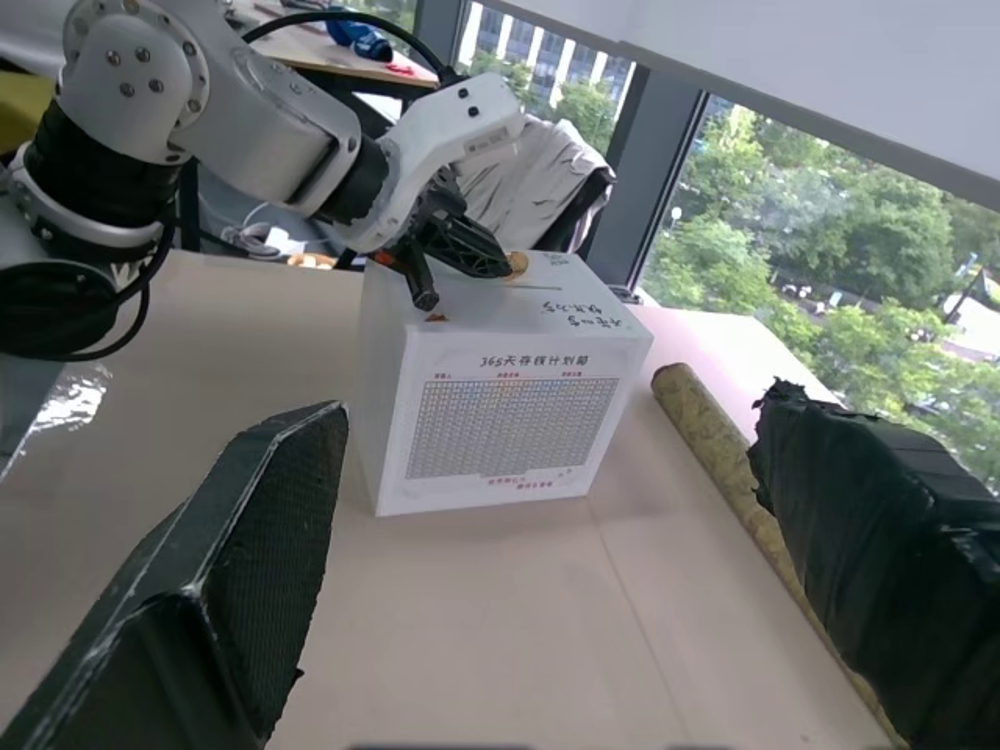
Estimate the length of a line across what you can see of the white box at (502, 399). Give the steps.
Actual span ≈ 14.7 cm
Edge pixels: (493, 280), (510, 503)
Span in pixels = sqrt((510 - 493)^2 + (503 - 280)^2) = 224 px
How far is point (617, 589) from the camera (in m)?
0.399
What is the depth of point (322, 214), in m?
0.314
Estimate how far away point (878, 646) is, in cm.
7.1
